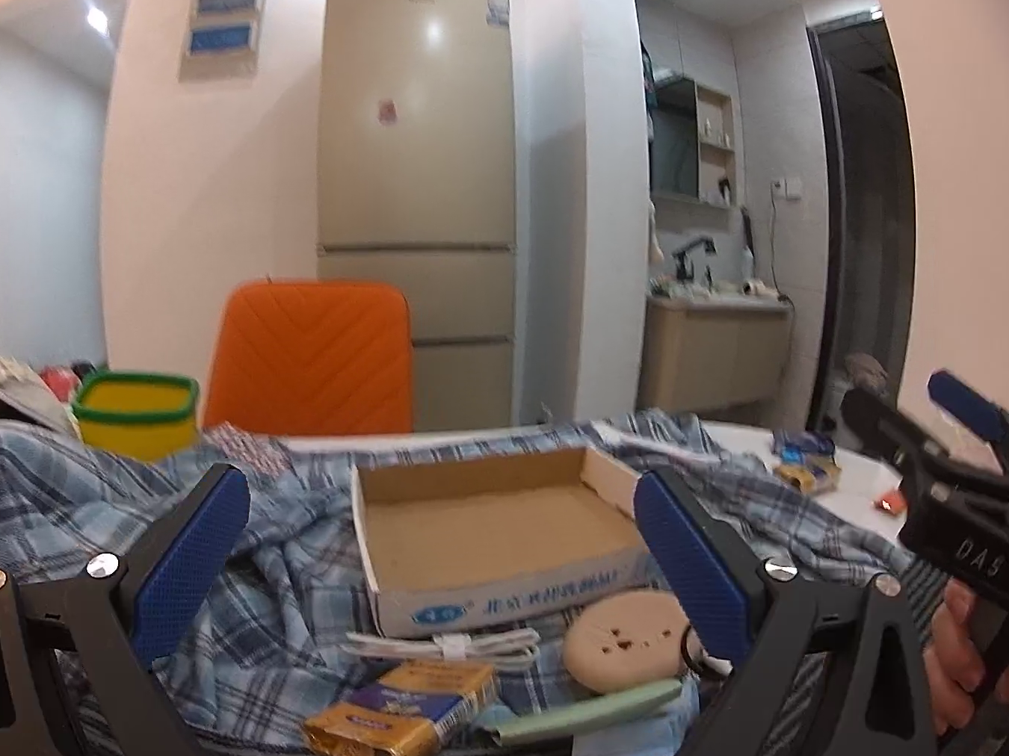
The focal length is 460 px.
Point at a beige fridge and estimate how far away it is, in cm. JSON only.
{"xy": [417, 94], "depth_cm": 107.7}
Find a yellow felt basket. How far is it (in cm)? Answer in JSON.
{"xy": [131, 414], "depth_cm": 36.1}
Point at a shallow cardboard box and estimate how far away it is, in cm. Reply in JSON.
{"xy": [521, 535], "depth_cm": 35.3}
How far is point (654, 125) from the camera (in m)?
1.69
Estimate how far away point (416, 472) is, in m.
0.41
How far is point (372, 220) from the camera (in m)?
1.12
